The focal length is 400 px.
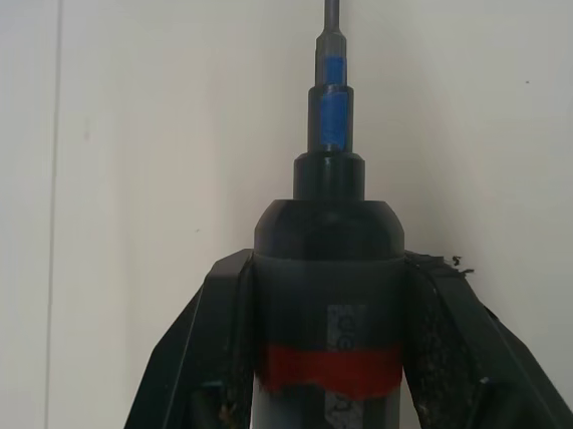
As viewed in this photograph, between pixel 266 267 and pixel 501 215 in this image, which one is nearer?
pixel 266 267

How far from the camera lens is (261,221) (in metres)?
0.088

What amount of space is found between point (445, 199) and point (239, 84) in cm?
9.0

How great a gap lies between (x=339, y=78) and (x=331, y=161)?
2.2cm

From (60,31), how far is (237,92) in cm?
12.6

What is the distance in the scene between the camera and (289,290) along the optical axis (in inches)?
3.07

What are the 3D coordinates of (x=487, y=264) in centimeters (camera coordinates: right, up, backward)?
(5.3, -1.3, -10.5)

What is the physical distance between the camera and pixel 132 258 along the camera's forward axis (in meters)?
0.171

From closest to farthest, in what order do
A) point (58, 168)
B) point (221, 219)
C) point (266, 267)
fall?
point (266, 267) < point (221, 219) < point (58, 168)

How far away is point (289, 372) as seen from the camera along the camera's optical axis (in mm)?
77

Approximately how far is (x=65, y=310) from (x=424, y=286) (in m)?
0.172

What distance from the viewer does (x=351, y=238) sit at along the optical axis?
0.077 meters

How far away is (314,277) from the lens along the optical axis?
7.6 centimetres

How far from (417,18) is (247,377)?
116 mm

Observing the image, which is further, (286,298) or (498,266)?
(498,266)

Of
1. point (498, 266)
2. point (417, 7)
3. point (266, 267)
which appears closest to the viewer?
point (266, 267)

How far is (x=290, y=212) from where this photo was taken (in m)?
0.082

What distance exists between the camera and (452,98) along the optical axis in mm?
120

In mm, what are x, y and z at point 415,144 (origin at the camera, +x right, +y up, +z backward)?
(38, 21, -119)

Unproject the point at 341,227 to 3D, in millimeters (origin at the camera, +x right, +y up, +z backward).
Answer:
(11, -2, -78)

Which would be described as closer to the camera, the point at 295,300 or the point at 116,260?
the point at 295,300

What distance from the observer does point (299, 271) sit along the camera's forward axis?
0.077m

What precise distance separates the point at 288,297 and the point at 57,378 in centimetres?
15.7
